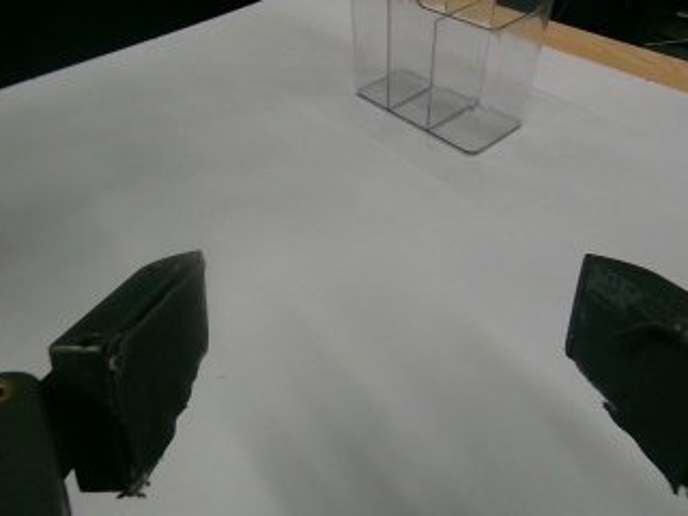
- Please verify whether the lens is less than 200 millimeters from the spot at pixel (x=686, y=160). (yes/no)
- No
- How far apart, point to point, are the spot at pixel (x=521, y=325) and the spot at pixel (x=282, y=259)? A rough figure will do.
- 133 millimeters
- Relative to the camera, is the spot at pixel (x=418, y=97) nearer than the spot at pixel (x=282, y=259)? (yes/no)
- No
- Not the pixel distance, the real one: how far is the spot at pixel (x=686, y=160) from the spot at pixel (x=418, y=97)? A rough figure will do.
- 181 millimeters
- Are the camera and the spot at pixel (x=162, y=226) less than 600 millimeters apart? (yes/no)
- Yes
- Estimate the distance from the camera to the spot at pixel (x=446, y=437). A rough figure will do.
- 197 millimeters
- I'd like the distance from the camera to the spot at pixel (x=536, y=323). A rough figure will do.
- 230 millimeters
